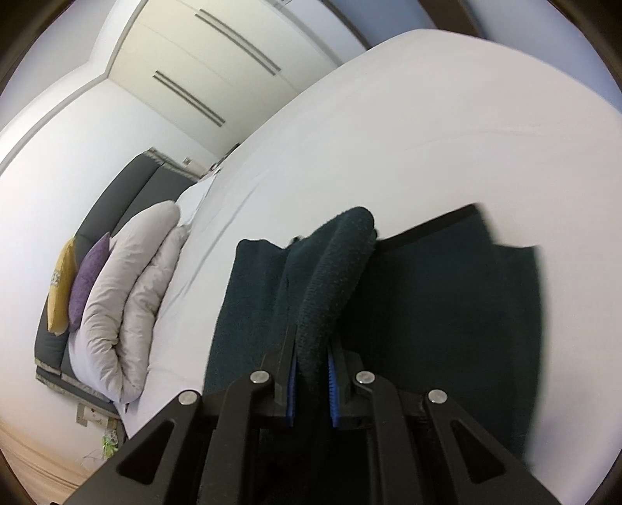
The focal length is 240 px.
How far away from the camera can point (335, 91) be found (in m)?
0.607

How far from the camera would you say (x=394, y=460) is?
4.3cm

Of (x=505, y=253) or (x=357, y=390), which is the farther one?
(x=505, y=253)

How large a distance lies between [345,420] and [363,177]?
0.277 m

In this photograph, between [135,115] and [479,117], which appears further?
[135,115]

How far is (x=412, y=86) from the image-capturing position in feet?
1.026

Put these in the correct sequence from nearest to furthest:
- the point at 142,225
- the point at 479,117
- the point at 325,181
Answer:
the point at 479,117, the point at 325,181, the point at 142,225

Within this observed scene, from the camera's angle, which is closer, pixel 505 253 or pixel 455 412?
pixel 455 412

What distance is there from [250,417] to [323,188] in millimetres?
325

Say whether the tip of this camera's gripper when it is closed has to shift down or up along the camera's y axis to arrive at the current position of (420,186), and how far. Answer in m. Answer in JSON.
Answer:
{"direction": "up", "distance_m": 0.118}

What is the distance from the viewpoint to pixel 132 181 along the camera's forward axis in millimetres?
1418

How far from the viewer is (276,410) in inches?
2.70

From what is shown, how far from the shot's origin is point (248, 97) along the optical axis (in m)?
1.849

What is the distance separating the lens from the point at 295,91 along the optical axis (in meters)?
1.803

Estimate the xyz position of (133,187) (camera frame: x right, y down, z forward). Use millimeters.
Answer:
(-1406, -647, 1416)

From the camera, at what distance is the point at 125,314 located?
65.9 cm

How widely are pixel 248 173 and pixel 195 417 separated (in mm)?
793

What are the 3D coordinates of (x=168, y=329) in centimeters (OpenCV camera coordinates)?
(-41.4, 17.4, 58.5)

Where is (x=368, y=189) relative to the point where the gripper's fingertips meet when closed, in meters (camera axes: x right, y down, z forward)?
(0.064, -0.129, 0.134)

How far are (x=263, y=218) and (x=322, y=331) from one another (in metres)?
0.374

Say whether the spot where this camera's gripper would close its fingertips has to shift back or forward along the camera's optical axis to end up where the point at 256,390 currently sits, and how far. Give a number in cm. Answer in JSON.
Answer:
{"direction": "back", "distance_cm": 5.6}

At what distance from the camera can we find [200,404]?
0.065 metres

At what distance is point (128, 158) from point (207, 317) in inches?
90.68

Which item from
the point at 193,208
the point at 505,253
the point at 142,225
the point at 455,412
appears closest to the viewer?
the point at 455,412

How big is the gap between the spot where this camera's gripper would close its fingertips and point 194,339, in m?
0.388

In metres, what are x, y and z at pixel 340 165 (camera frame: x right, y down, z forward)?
(0.042, -0.158, 0.339)

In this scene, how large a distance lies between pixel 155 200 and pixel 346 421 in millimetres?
1996
